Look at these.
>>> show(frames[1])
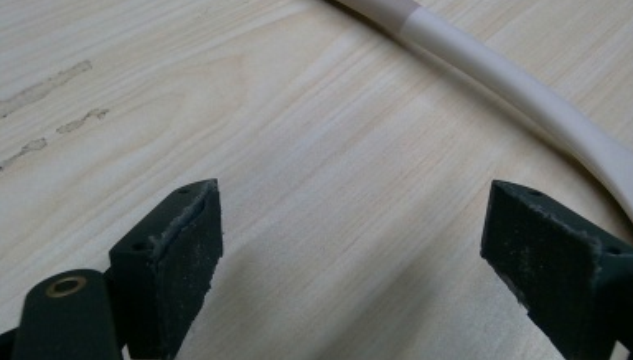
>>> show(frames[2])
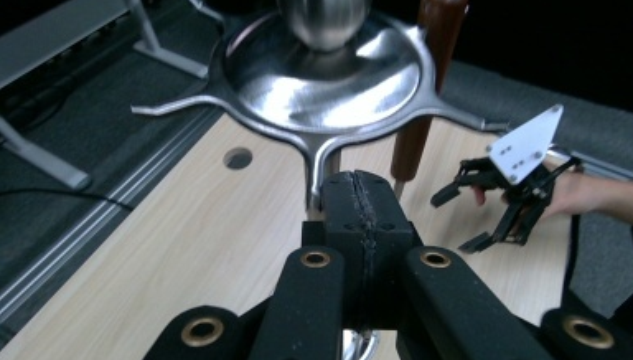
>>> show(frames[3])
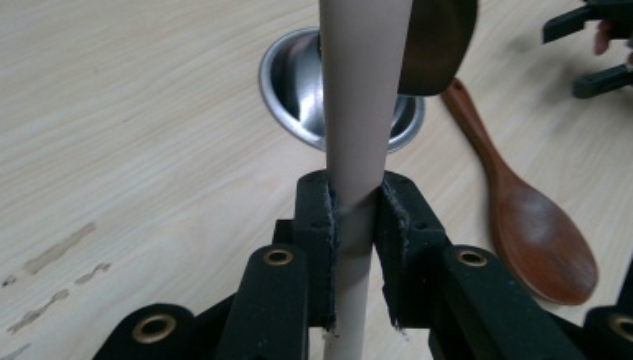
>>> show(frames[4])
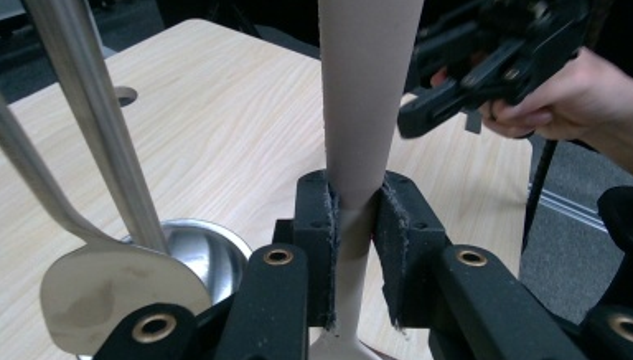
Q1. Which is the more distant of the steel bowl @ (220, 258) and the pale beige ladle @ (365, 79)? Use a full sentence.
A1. Of the steel bowl @ (220, 258) and the pale beige ladle @ (365, 79), the one with the larger depth is the steel bowl.

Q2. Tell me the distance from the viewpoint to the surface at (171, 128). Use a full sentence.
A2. The distance between the lens and the surface at (171, 128) is 43.9 centimeters.

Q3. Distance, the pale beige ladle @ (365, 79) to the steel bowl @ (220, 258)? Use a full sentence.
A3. The pale beige ladle @ (365, 79) and the steel bowl @ (220, 258) are 28.8 centimeters apart.

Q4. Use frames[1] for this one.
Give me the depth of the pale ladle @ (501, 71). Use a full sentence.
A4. From where the picture was taken, the pale ladle @ (501, 71) is about 14.0 centimeters away.

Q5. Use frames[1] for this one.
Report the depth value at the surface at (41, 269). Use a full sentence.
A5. Measured from the camera, the surface at (41, 269) is 11.1 centimeters away.

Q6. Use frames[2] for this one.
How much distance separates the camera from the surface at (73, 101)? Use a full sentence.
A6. The distance from the camera to the surface at (73, 101) comes out to 166.7 centimeters.

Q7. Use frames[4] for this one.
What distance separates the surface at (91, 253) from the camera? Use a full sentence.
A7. The z-distance from the camera to the surface at (91, 253) is 15.5 centimeters.

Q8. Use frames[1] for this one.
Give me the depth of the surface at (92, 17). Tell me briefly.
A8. The camera depth at the surface at (92, 17) is 16.0 centimeters.

